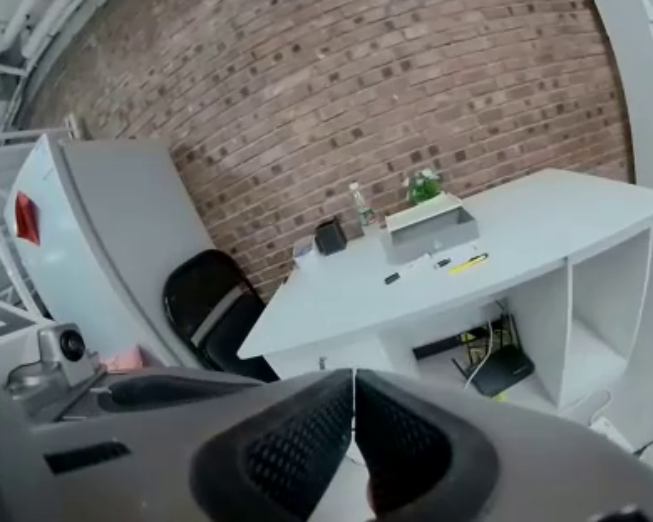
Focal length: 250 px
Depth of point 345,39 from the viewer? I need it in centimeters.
Estimated at 76.1cm.
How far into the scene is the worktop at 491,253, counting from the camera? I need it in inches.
Estimated at 19.2in.
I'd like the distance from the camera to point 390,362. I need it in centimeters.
Its depth is about 62.1cm.
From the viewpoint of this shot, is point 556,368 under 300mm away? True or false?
False
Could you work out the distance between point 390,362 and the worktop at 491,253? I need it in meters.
roughly 0.370m
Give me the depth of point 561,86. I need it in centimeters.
64.4cm, roughly.
